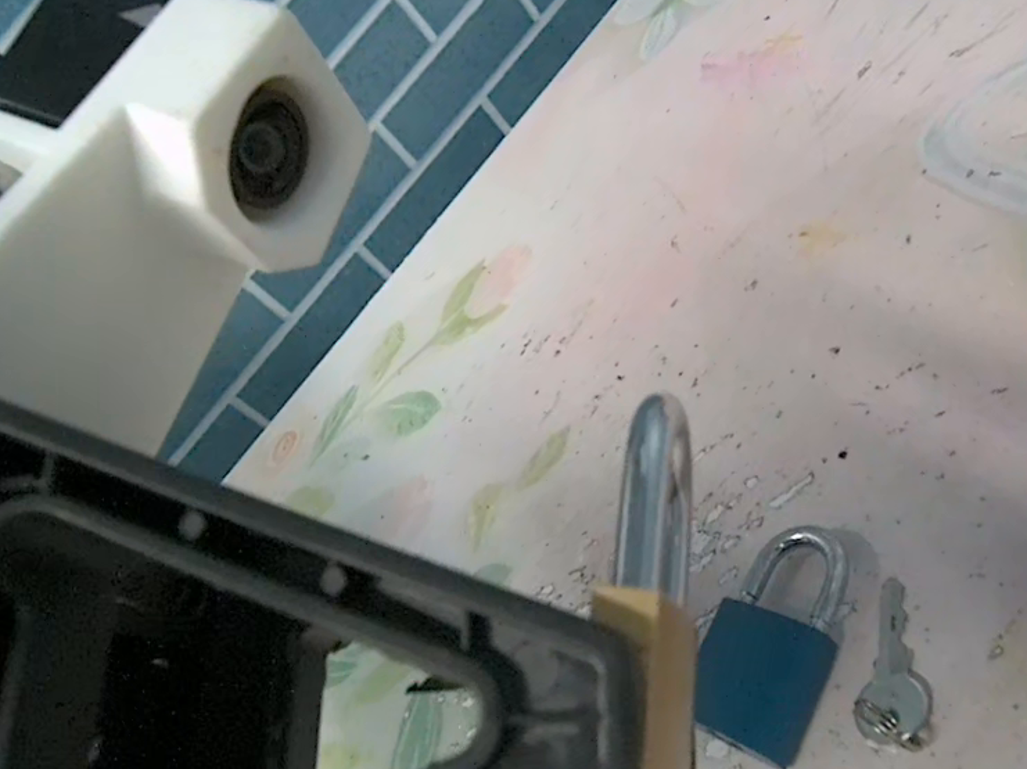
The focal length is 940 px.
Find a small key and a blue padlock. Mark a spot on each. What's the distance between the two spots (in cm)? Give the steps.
Small key: pixel (897, 694), depth ≈ 23.7 cm
Blue padlock: pixel (768, 660), depth ≈ 25.2 cm
Difference across the image ≈ 3.0 cm
Depth difference = 25.2 - 23.7 = 1.5 cm
Distance = √(difference across the image² + depth difference²) = √(3.0² + 1.5²) = 3.4 cm
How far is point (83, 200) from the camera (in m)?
0.134
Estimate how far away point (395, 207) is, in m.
0.629
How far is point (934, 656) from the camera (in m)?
0.239
